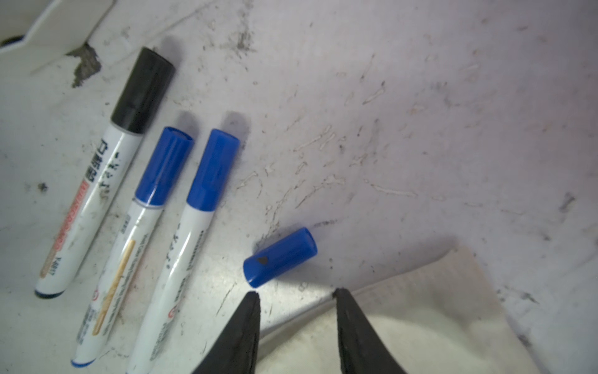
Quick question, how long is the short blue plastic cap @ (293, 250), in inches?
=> Estimated 1.4 inches.
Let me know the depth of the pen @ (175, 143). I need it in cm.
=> Maybe 9.4 centimeters.
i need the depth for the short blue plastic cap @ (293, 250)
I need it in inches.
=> Maybe 3.8 inches.
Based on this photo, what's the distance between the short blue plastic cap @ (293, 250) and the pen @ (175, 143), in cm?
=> Somewhere around 7.0 centimeters.
